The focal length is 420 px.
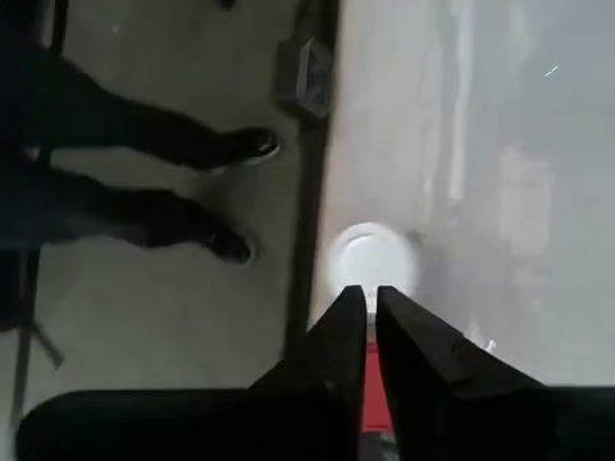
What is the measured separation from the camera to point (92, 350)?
153.1 cm

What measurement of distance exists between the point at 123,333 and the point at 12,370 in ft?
2.02

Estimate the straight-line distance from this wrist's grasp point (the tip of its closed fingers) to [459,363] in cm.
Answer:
4.5

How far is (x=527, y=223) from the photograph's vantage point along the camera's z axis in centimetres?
26.9

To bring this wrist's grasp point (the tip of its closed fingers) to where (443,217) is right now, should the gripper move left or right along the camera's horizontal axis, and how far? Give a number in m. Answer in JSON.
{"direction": "right", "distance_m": 0.080}

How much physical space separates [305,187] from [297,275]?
0.232 ft

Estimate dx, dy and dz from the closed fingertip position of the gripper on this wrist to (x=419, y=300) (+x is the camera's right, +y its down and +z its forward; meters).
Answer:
(0.063, 0.031, 0.187)

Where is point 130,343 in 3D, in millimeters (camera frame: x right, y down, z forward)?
(-602, 387, 1453)

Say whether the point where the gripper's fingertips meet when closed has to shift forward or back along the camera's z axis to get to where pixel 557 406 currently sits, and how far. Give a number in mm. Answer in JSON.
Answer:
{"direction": "back", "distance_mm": 74}

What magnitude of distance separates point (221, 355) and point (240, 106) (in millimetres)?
777

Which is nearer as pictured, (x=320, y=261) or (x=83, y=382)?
(x=320, y=261)

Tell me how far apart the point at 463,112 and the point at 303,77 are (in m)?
0.12

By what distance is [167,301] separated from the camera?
1.40m

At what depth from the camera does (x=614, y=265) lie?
24.7 cm

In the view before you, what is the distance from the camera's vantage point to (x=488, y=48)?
0.28 metres

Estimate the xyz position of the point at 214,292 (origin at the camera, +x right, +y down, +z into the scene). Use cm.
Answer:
(-28.7, 19.4, 132.0)

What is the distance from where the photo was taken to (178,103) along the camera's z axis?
4.693 feet

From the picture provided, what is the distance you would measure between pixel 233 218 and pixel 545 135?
1101 mm

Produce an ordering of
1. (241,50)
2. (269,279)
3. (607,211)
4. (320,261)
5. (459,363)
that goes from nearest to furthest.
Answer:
(459,363) < (607,211) < (320,261) < (269,279) < (241,50)

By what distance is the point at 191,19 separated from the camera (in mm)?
1426

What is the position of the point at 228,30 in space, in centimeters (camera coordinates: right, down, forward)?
(-25.2, -64.7, 136.0)

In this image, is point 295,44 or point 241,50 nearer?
point 295,44

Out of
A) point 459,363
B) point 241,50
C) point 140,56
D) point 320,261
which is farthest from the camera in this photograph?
point 140,56

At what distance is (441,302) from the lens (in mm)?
288

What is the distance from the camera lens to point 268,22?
4.257 feet

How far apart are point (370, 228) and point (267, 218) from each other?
106.2 cm

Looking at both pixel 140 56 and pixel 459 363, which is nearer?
pixel 459 363
